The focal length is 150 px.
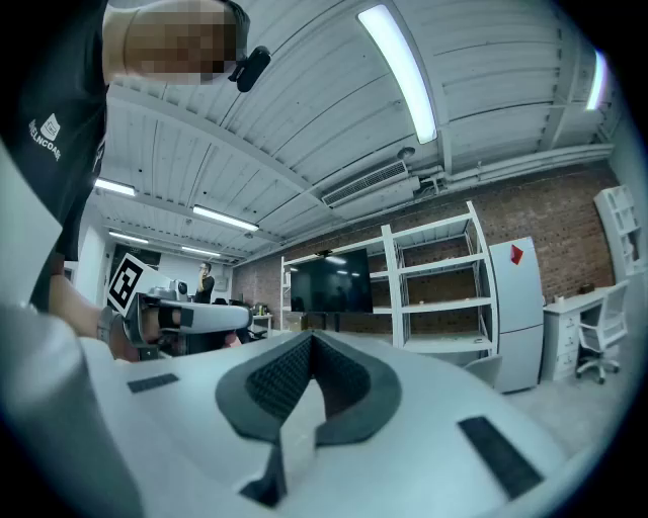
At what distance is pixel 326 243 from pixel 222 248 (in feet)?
11.34

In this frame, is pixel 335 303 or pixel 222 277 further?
pixel 222 277

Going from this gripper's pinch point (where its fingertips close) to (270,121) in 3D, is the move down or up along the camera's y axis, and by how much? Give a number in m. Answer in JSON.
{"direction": "up", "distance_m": 1.478}

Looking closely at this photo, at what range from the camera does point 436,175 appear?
1.53 meters

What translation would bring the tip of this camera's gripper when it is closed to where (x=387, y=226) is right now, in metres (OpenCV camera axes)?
(0.855, -0.433, 1.603)

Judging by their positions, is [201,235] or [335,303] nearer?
[335,303]

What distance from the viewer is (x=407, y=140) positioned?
1.40 meters

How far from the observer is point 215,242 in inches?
171.17

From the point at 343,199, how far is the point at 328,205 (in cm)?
25.5

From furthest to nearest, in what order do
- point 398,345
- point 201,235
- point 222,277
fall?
1. point 222,277
2. point 201,235
3. point 398,345

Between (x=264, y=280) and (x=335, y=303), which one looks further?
(x=264, y=280)

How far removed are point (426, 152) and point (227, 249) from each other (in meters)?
5.63

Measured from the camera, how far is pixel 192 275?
473.8cm

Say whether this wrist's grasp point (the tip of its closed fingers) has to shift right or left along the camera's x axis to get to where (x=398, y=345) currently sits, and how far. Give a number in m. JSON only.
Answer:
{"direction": "right", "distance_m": 0.867}

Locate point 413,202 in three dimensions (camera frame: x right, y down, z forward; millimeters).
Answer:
(1456, -825, 1990)

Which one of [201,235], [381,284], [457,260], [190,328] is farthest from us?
[201,235]

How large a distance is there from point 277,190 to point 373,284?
7.105ft

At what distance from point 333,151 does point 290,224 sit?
2.05 metres

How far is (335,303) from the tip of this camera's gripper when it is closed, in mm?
1729

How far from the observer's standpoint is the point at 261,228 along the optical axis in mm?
3621

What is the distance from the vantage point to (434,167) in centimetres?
155.6

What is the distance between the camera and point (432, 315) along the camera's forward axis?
1673 mm

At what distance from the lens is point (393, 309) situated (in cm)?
148.6

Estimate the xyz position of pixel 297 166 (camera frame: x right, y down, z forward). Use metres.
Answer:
(-0.262, -1.253, 1.900)

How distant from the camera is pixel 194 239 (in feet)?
13.09

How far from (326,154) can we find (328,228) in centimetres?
150.2

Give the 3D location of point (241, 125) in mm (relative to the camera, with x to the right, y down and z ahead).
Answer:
(-801, -1415, 1232)
